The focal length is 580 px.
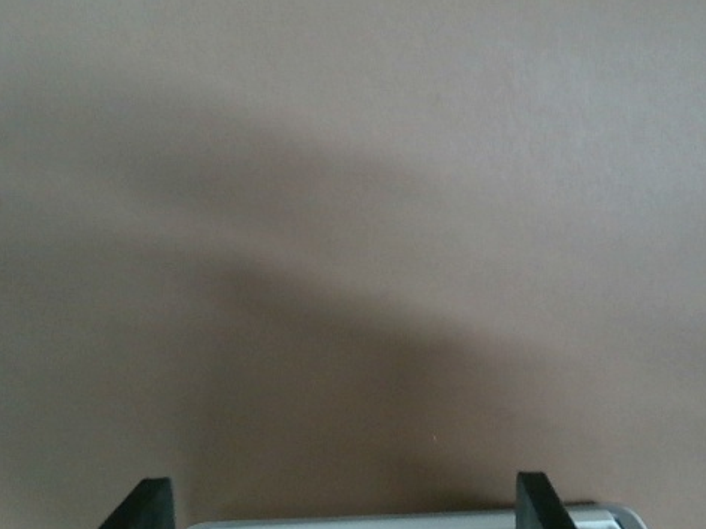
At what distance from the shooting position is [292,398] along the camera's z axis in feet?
1.146

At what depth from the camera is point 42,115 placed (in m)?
0.317

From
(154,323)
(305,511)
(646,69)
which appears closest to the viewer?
(646,69)

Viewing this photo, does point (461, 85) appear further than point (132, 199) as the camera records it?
No

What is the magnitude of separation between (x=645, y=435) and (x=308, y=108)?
0.914 ft

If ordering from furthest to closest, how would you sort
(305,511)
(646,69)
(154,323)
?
1. (305,511)
2. (154,323)
3. (646,69)

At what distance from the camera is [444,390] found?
344 mm

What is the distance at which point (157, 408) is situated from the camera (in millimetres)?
355

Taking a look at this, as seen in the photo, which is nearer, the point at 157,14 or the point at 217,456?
the point at 157,14

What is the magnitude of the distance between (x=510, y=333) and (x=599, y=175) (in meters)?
0.102

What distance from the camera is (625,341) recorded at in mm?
331

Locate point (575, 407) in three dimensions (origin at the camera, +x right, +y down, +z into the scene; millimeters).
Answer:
(134, 86, 342)

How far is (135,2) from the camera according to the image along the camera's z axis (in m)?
0.302

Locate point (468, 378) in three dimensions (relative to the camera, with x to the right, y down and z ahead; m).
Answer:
(0.069, 0.068, 0.341)

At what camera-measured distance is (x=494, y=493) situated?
358 millimetres

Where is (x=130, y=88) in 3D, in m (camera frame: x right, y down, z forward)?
(-0.117, -0.093, 0.312)

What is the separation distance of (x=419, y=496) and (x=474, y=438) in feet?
0.172

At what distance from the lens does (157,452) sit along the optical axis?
361 millimetres

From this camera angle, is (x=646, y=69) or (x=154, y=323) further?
(x=154, y=323)

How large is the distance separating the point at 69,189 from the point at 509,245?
0.245 meters

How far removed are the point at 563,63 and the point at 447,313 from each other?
14.9 centimetres

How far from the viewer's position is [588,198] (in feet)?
1.030

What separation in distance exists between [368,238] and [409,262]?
0.087 ft
